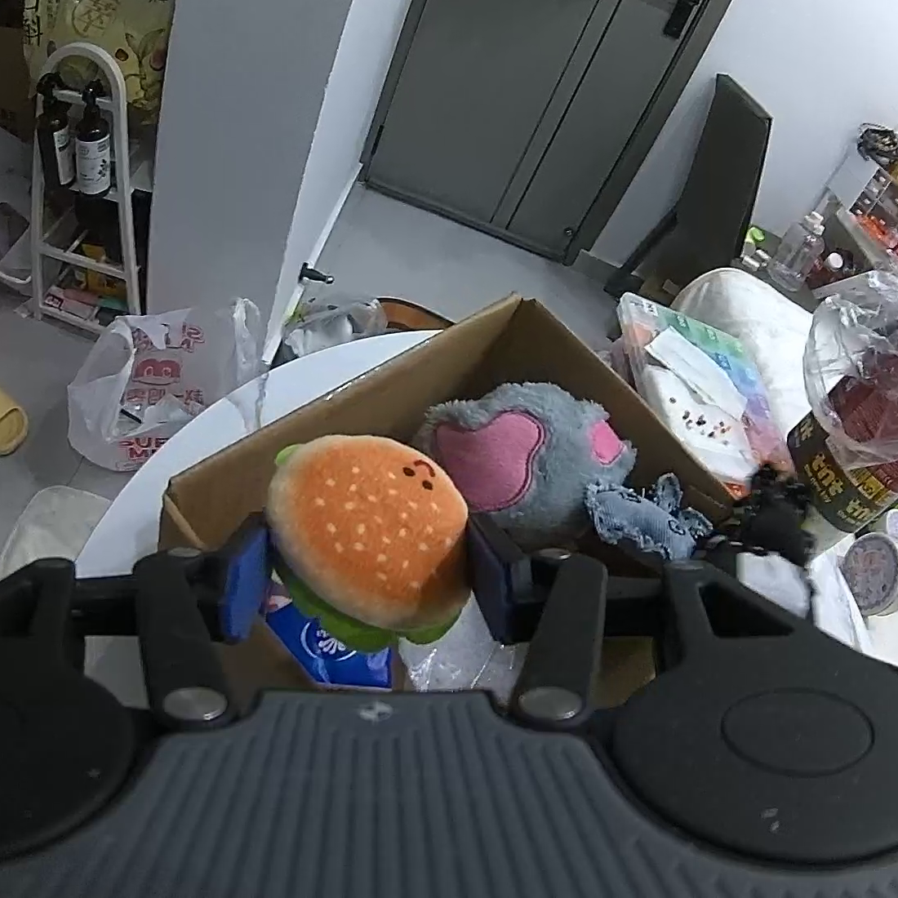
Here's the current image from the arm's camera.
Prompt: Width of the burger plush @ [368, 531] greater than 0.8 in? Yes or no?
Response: yes

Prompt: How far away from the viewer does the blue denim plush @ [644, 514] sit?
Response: 8.7 in

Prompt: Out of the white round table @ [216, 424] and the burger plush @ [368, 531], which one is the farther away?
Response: the white round table

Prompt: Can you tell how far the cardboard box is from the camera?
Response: 11.2 in

